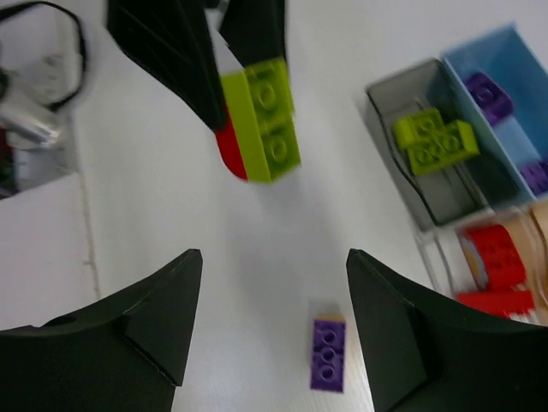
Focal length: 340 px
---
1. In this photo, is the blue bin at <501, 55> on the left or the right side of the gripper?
right
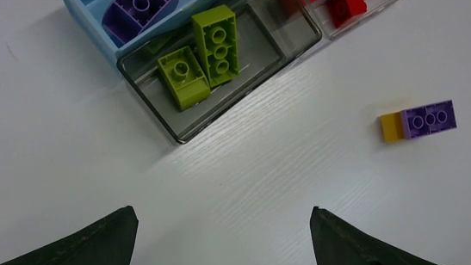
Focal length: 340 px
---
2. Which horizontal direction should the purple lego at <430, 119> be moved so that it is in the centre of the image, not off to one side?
left
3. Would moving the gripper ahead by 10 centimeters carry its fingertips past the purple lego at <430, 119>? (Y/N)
N
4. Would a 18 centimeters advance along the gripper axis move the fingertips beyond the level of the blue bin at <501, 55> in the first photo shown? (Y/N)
N
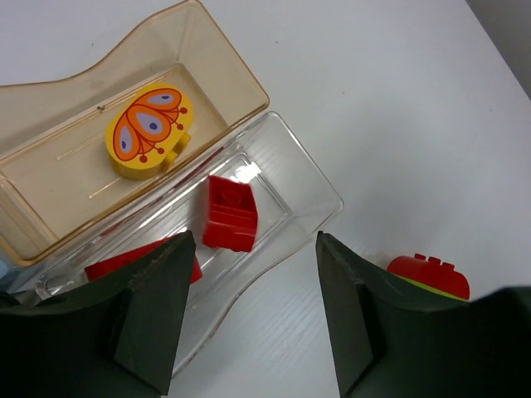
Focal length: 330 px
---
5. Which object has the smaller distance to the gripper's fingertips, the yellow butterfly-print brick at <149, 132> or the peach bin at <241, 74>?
the yellow butterfly-print brick
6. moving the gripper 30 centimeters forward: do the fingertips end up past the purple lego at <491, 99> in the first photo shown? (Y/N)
Y
